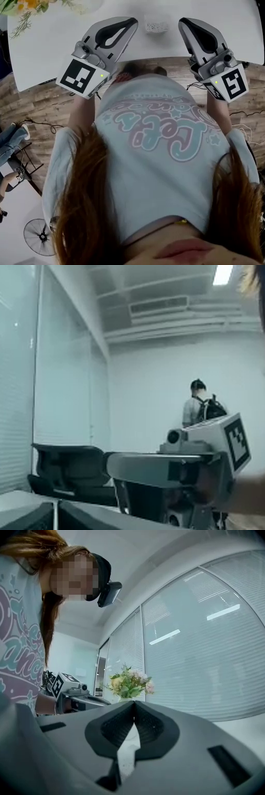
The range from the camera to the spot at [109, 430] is 2.80 m.
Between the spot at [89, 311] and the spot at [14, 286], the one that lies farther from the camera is the spot at [89, 311].
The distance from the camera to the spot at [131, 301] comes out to 3.07 m.
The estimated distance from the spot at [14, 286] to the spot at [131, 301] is 2.57 m.
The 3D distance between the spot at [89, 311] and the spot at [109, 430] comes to 1.68 m.
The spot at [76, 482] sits 0.63 m from the camera.
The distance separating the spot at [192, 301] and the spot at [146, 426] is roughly 2.04 m.
